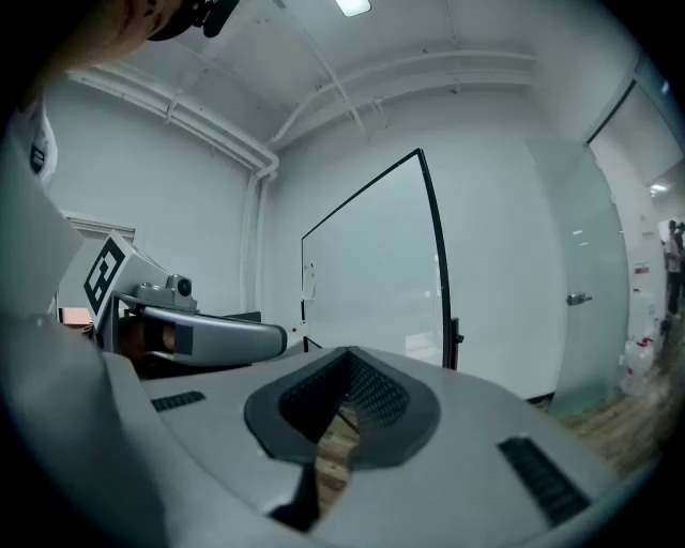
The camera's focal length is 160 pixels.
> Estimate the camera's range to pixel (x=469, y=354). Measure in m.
0.990 metres
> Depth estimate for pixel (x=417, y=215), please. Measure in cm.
47.9 centimetres
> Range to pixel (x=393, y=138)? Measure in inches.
54.6 inches
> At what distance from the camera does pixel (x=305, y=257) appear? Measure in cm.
134.6 centimetres
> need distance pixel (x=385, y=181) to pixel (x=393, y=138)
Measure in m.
1.360 metres
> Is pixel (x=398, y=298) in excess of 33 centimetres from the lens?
yes
